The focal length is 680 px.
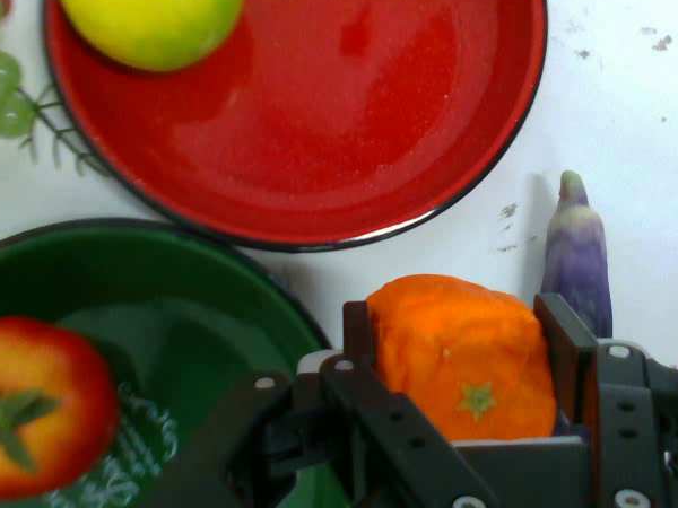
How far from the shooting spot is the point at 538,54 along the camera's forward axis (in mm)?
332

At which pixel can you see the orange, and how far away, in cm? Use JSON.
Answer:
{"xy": [462, 357], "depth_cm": 16.6}

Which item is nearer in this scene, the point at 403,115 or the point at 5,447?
the point at 5,447

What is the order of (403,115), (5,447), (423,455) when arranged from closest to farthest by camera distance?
(423,455) → (5,447) → (403,115)

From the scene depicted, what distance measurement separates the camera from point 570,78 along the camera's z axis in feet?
1.220

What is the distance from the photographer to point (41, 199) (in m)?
0.336

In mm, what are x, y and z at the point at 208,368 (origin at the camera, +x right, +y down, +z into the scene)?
(-62, 55, 325)

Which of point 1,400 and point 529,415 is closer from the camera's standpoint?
point 529,415

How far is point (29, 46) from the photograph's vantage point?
13.58 inches

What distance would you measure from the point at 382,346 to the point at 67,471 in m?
0.164

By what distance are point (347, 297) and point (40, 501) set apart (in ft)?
0.550

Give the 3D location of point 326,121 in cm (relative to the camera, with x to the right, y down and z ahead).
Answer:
(-0.7, -6.9, 35.4)

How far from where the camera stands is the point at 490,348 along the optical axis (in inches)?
6.58

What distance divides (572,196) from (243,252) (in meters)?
0.162

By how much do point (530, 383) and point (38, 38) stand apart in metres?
0.302

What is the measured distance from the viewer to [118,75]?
1.120 feet

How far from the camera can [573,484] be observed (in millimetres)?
105

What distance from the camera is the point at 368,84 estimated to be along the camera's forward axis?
35.8 centimetres
